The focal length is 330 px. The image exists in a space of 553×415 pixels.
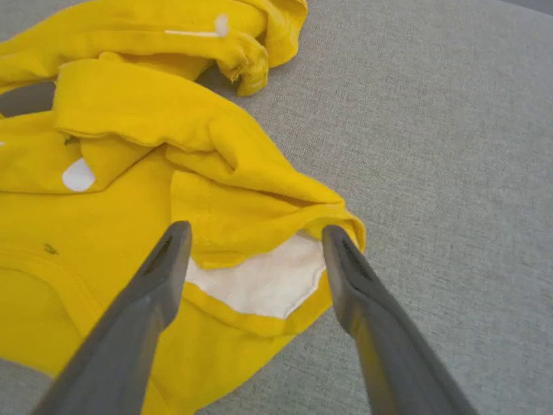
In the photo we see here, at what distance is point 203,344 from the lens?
0.14 metres

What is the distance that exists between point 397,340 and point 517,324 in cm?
12.6

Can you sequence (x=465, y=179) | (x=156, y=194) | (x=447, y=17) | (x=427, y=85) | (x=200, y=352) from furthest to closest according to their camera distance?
(x=447, y=17) → (x=427, y=85) → (x=465, y=179) → (x=156, y=194) → (x=200, y=352)

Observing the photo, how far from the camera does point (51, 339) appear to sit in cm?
13.4

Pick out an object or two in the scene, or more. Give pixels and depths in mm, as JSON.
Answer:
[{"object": "garment", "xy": [17, 215], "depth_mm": 145}]

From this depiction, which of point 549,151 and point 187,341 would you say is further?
point 549,151

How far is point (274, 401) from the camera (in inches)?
5.40

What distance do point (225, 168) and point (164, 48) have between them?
72mm

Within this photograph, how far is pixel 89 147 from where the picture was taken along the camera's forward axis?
0.15 m

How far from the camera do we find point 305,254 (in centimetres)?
14.7

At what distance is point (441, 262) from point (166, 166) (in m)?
0.14

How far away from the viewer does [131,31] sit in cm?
15.8

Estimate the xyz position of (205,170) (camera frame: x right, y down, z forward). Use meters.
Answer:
(-0.031, -0.016, 0.144)

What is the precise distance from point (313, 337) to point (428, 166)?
0.11 meters

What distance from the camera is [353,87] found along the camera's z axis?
20.7 cm

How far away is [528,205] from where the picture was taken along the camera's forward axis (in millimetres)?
185

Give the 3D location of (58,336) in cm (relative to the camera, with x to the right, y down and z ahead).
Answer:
(-9.4, 5.6, 13.5)

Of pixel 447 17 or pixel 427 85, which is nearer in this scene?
pixel 427 85
